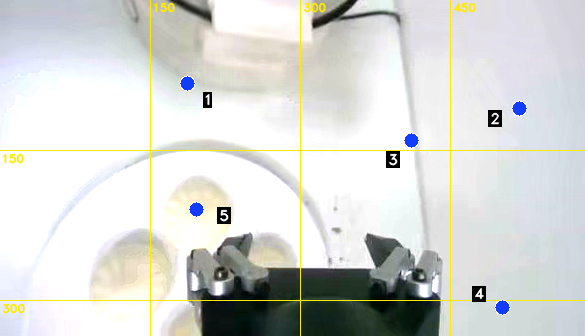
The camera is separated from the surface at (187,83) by 380 millimeters.
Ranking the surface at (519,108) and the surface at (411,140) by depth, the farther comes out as the surface at (411,140).
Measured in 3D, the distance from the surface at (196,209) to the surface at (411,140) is 320 millimeters.
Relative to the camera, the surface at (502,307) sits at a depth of 379 millimeters.
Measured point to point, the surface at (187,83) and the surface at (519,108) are 410 millimeters apart.
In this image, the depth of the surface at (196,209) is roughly 354 millimeters.
